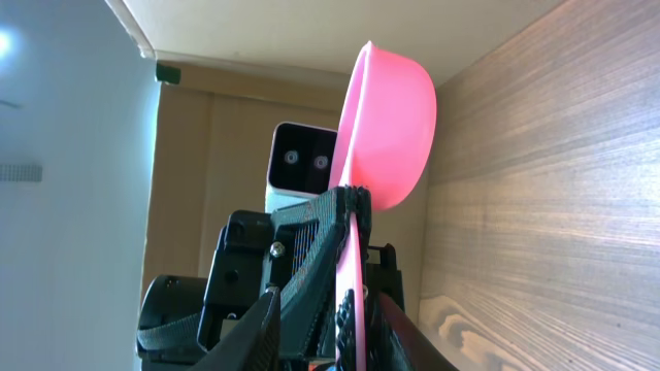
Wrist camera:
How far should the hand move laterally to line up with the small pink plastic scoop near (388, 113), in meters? right: 0.022m
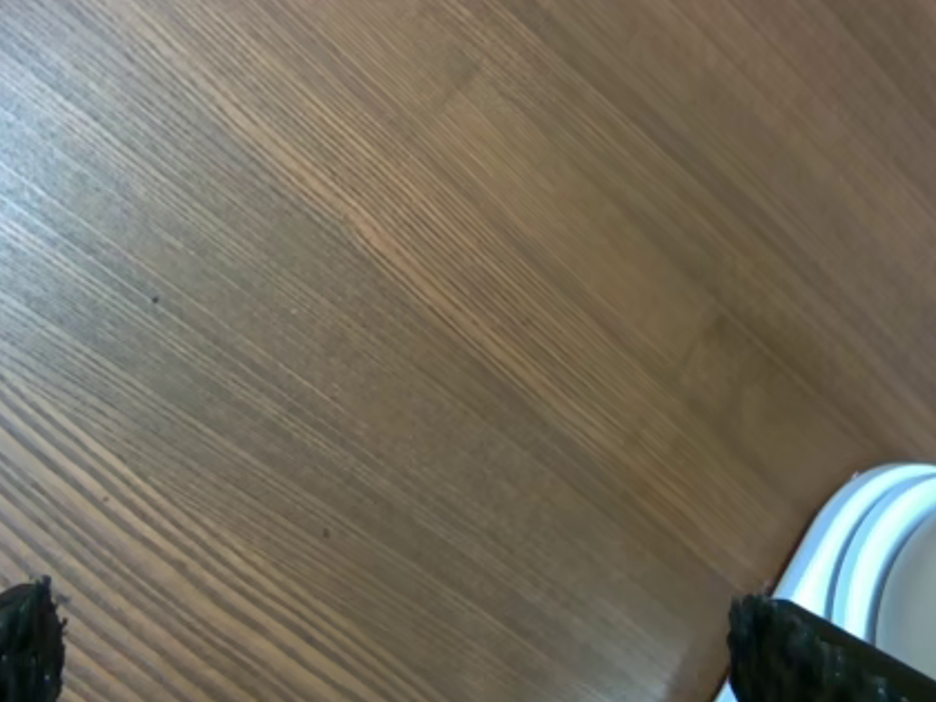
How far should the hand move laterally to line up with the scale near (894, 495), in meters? right: 0.229m
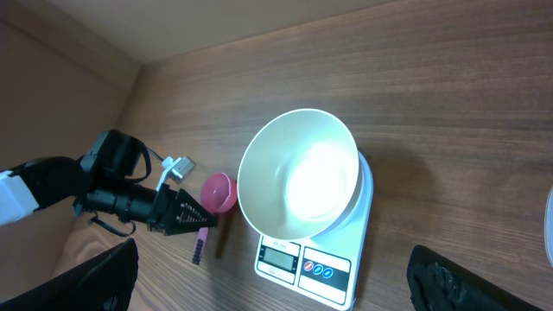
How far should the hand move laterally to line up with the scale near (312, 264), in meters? right: 0.050m
